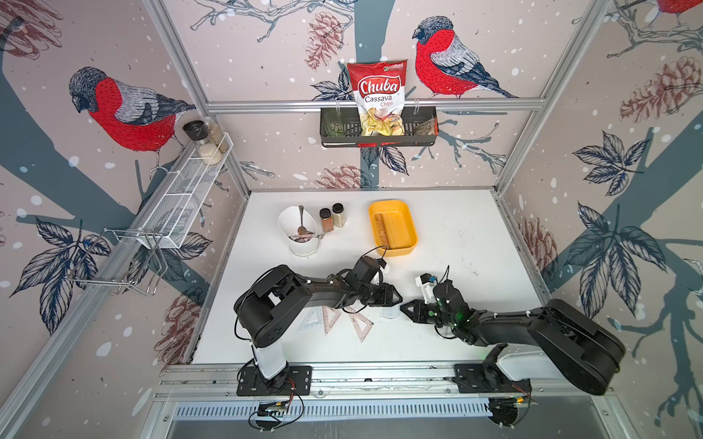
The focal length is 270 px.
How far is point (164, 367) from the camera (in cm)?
76.6
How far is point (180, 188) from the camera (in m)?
0.794
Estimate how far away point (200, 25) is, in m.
0.782
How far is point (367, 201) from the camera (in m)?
1.174
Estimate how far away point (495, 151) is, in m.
1.154
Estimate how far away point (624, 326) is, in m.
0.694
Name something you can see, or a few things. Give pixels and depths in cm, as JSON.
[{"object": "black lid jar on shelf", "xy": [197, 130], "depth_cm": 78.6}, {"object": "spice jar pale powder", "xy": [339, 215], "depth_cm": 103.8}, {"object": "red Chuba chips bag", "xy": [378, 87], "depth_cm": 81.8}, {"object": "metal spoon in bowl", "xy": [302, 230], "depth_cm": 103.0}, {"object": "chrome wire rack", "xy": [125, 259], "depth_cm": 59.7}, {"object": "spice jar orange powder", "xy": [328, 222], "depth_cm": 104.0}]
